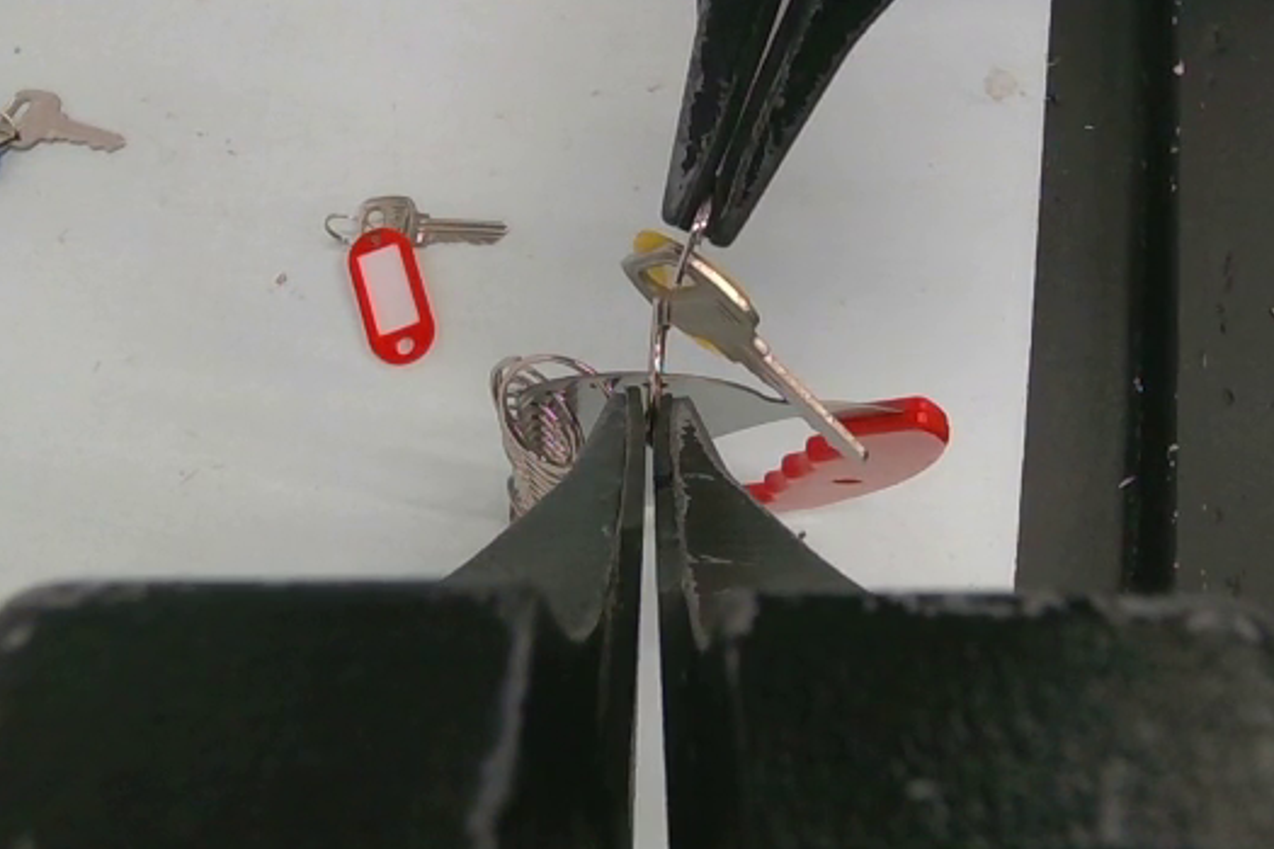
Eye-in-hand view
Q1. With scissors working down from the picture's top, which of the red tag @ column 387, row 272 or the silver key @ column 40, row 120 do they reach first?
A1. the silver key

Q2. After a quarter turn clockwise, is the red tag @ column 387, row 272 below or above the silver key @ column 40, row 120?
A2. below

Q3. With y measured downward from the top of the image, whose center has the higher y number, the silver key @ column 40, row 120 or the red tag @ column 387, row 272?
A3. the red tag

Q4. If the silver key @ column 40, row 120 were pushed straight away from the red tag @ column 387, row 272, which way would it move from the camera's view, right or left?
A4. left

